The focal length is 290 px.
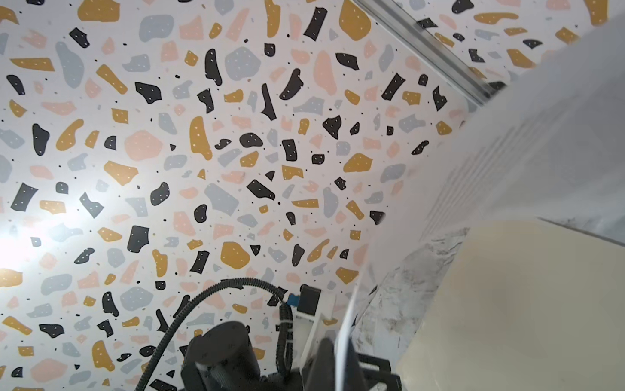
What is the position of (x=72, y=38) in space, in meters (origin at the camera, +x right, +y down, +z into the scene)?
(-0.387, -0.239, 0.497)

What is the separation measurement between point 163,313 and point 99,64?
0.474m

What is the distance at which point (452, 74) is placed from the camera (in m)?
0.547

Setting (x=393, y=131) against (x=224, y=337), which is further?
(x=393, y=131)

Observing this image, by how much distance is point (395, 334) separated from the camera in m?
0.528

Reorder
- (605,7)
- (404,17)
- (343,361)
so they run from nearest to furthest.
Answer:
(343,361) < (605,7) < (404,17)

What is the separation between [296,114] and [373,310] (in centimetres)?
41.2

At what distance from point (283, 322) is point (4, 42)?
23.39 inches

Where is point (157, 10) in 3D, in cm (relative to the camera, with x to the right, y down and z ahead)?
(-25.4, -28.7, 49.2)

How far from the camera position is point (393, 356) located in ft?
1.678

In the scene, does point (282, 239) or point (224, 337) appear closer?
point (224, 337)

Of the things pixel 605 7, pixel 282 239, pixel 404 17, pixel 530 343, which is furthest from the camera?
pixel 282 239

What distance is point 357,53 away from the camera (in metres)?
0.538

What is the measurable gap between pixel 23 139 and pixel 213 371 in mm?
524

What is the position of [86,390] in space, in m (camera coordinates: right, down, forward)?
(-0.498, 0.404, 0.697)

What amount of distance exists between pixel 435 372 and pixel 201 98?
577 mm

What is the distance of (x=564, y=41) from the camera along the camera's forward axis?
0.333 metres

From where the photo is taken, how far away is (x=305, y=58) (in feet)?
1.753

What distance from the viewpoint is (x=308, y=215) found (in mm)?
636

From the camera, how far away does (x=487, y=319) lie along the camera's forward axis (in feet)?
1.255

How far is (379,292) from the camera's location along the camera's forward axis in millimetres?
621

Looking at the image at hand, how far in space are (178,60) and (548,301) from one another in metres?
0.644

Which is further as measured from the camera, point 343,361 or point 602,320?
point 602,320
